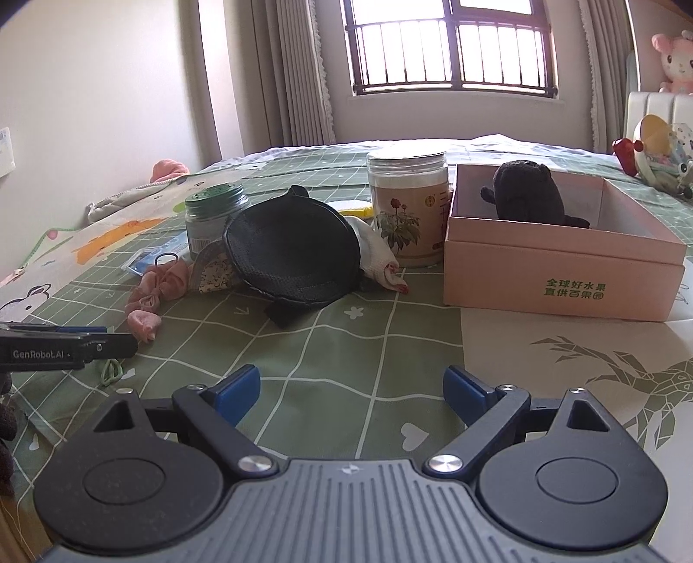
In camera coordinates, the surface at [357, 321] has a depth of 0.22 meters.
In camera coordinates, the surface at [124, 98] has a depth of 0.94 meters.
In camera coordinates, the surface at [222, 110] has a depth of 1.46 meters.
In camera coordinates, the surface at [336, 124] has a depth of 2.02 meters.
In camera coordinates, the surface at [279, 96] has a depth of 1.90 meters.
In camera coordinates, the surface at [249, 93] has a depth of 1.80 meters.
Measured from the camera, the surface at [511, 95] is 1.61 meters away.
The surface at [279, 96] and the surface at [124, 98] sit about 1.19 meters from each other.
